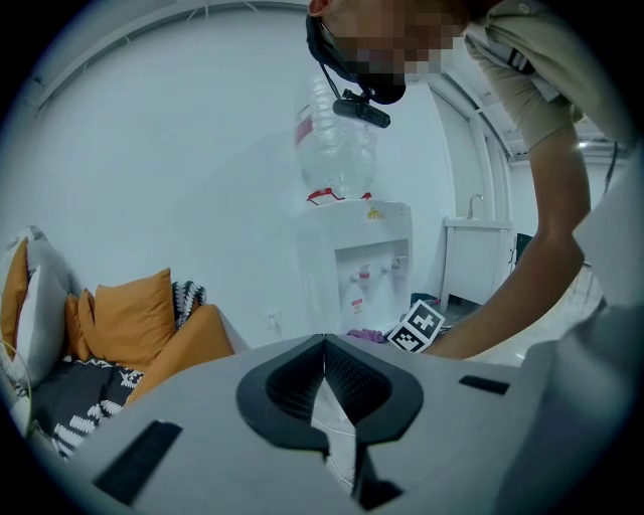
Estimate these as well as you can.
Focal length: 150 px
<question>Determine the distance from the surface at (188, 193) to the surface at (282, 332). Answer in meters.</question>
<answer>0.785 meters.</answer>
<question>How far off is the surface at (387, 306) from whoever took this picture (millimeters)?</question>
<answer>466 millimeters.</answer>
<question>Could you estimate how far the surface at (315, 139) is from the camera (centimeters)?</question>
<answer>36.1 centimeters.</answer>
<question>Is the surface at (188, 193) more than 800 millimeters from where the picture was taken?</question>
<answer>No.</answer>
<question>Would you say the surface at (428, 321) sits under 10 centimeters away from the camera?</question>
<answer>No.</answer>
